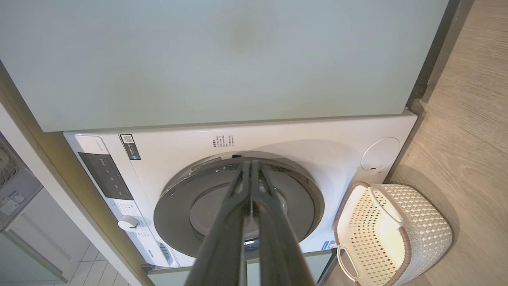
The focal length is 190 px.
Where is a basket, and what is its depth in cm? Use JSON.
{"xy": [394, 207], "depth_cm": 42.3}
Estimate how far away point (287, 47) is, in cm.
33.8
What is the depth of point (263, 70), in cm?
35.5
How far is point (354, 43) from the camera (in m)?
0.347
